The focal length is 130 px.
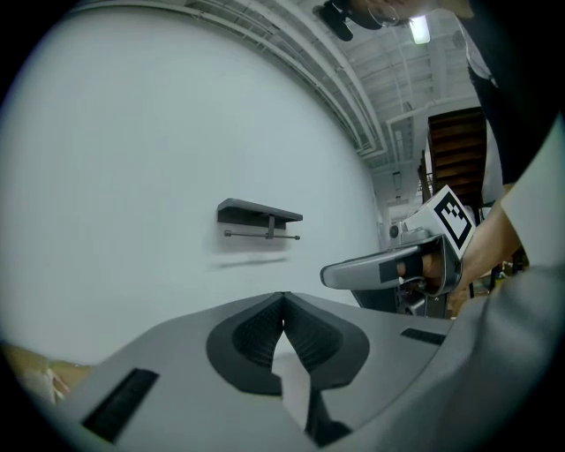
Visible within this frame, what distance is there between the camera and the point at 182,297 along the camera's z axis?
0.894 feet

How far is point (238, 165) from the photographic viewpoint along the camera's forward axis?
434mm

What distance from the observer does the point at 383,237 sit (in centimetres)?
275.4

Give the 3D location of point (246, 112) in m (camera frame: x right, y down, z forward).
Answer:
(-0.155, -0.513, 0.480)

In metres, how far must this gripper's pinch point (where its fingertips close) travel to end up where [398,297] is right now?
0.147

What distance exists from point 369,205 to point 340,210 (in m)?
1.341

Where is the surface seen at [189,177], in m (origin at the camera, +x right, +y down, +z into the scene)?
(-0.258, -0.138, 0.320)

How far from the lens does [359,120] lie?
4.489 feet

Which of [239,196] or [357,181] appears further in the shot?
[357,181]

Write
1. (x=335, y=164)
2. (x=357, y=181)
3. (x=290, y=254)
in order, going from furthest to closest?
1. (x=357, y=181)
2. (x=335, y=164)
3. (x=290, y=254)

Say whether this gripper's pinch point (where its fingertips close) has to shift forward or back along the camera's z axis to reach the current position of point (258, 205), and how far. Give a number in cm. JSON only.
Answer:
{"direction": "forward", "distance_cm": 24.6}

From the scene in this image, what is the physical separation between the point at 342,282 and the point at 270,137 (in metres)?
0.658

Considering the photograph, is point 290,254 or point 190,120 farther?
point 290,254

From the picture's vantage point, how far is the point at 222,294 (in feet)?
1.137

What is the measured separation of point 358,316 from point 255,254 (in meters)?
0.406

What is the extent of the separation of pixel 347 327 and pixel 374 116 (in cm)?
226.6

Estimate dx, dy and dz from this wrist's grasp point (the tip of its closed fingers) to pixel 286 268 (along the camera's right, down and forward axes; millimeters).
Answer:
(12, 117, 419)

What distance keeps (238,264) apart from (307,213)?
16.77 inches

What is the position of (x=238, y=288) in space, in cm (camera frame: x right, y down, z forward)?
(-13.2, 19.0, 38.3)

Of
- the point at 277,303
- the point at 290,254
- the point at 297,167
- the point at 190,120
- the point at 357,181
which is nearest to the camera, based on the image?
the point at 277,303

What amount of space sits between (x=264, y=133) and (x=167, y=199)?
487 mm

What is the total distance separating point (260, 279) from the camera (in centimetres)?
44.2

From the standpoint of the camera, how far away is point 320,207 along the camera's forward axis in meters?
0.775

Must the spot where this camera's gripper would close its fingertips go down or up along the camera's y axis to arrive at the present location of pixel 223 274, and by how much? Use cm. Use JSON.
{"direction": "down", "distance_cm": 8.3}

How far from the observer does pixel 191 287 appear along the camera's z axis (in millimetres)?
293

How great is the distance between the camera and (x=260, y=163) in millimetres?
502
